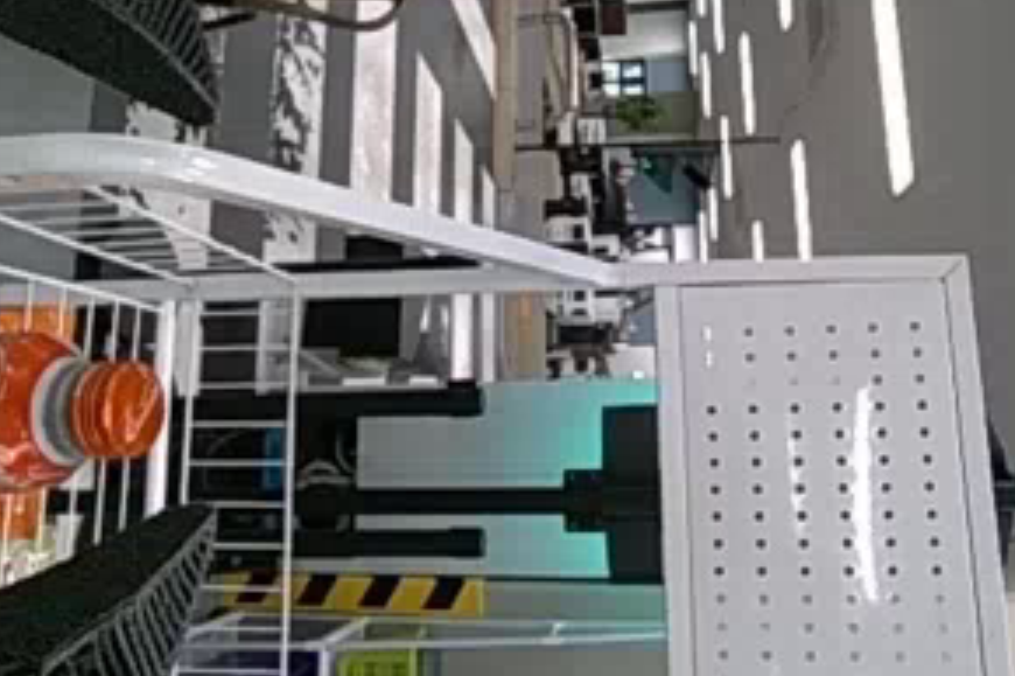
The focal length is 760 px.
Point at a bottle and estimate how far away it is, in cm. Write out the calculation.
Position in the image: (5, 411)
Edges: (22, 334), (22, 492)
Apparent size = 492 - 334 = 158 px
Physical size ≈ 6.1 cm
Depth = focal length * physical size / apparent size = 760 * 6.1 / 158 = 29.3 cm
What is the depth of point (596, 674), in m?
1.975
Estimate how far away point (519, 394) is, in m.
2.144
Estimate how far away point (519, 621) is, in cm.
196.4
